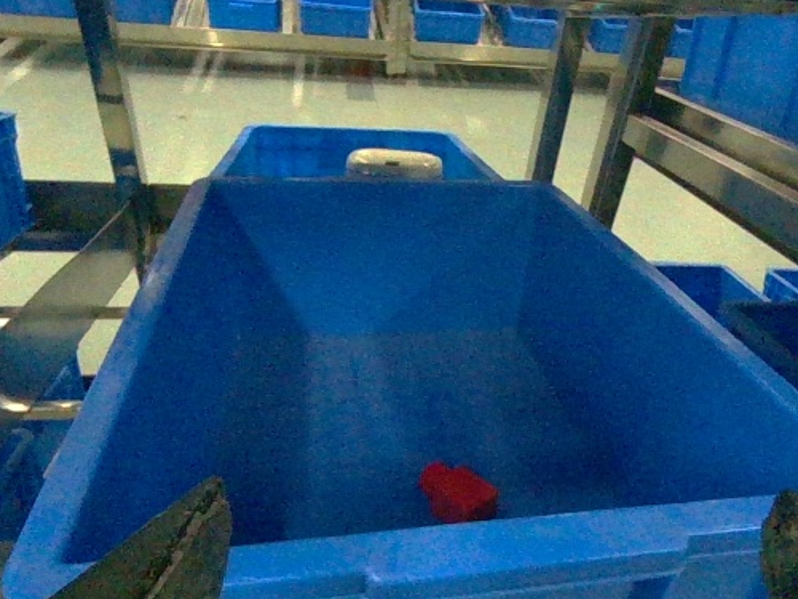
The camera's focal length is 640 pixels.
- How far is the red block at pixel (460, 492) from me, looking through this camera?
- 463 mm
